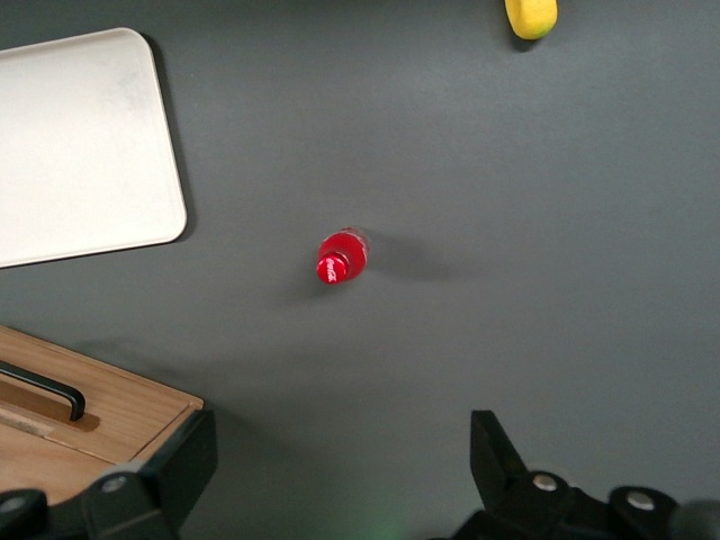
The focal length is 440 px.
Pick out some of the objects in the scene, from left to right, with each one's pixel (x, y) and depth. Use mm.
1. white tray: [88, 164]; 575 mm
2. wooden drawer box: [127, 416]; 538 mm
3. red bottle: [342, 255]; 406 mm

